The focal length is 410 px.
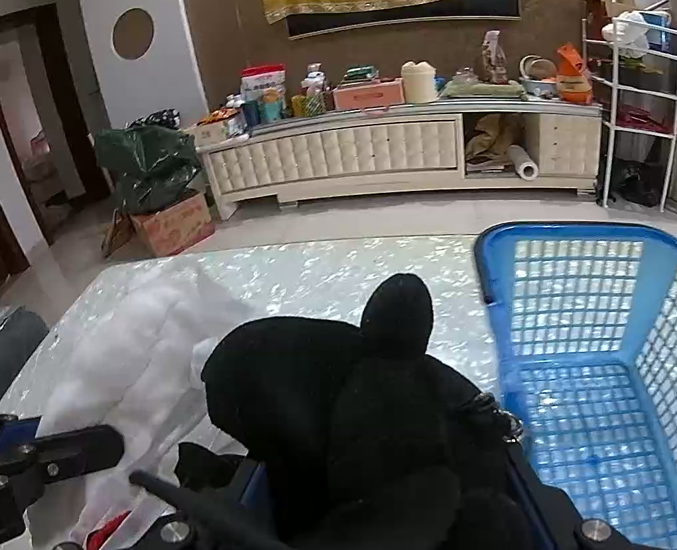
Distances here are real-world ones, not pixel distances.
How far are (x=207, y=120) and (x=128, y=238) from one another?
2.749 ft

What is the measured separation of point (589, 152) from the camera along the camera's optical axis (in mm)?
1339

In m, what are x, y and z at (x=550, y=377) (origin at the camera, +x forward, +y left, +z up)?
(0.294, -0.173, -0.080)

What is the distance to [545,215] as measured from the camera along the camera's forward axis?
1.372 metres

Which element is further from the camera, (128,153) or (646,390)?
(128,153)

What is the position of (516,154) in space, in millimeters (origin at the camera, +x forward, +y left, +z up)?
(1554, -729, 539)

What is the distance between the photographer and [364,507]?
0.245ft

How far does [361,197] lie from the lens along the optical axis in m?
1.736

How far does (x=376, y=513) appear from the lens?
2.80 inches

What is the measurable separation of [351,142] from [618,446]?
149.7 cm

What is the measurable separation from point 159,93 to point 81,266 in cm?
101.7

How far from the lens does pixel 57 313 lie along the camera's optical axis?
5.211ft

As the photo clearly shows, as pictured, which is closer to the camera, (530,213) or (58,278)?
(530,213)

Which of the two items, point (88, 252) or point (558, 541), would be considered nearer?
point (558, 541)

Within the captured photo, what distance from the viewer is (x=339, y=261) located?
1.713ft

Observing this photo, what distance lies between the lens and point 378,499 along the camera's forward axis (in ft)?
0.246

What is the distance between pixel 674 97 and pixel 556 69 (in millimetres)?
490

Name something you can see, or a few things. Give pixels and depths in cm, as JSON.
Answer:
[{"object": "black plush toy", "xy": [357, 418], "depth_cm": 8.8}]
